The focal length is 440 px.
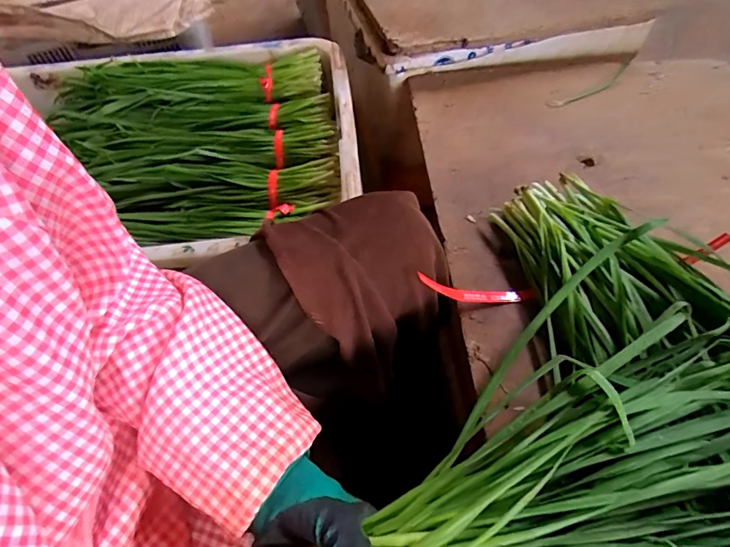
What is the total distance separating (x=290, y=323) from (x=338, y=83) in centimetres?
45.7

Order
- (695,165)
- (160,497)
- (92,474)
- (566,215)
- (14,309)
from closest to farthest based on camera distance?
(14,309) < (92,474) < (160,497) < (566,215) < (695,165)

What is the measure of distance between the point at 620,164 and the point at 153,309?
55.6 cm

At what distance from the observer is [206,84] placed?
72.1 cm

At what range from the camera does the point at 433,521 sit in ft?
1.008

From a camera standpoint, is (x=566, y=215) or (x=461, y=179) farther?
(x=461, y=179)

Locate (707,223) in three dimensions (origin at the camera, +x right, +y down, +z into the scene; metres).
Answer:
(0.381, -0.055, 0.484)

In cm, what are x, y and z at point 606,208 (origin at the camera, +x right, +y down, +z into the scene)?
(25.9, -7.0, 46.6)

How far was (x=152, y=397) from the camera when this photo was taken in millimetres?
307

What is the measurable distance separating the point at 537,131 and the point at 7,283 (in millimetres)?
604

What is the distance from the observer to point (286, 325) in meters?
0.390

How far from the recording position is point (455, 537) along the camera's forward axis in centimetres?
30.1

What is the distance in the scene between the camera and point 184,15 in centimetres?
86.7

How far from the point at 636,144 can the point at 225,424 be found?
0.585m

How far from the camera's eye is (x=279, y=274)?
379mm

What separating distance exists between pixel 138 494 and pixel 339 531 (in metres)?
0.161

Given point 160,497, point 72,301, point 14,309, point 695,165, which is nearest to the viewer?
point 14,309

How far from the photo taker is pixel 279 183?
2.022ft

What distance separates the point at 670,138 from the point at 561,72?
0.195m

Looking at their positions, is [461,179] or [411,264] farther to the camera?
[461,179]

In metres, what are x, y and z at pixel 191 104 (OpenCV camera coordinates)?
(-0.279, -0.271, 0.700)

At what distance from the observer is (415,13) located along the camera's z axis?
70.0 cm

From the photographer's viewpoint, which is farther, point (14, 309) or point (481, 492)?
point (481, 492)
